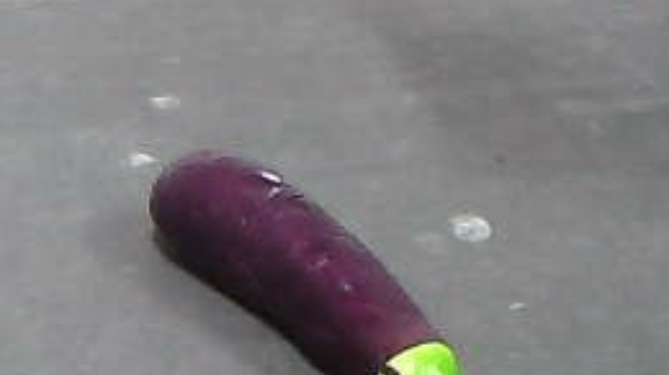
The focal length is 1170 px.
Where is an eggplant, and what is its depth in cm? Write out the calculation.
Pixel: (317, 291)
Edges: (290, 343), (364, 247)
Span in pixels = sqrt((364 - 290)**2 + (343 - 247)**2) = 121 px
True span ~ 4.0 cm
Depth = focal length * true span / span in pixels = 1170 * 4.0 / 121 = 38.7 cm
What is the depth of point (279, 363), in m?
0.383
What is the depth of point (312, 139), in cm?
53.6
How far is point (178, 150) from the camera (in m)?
0.526
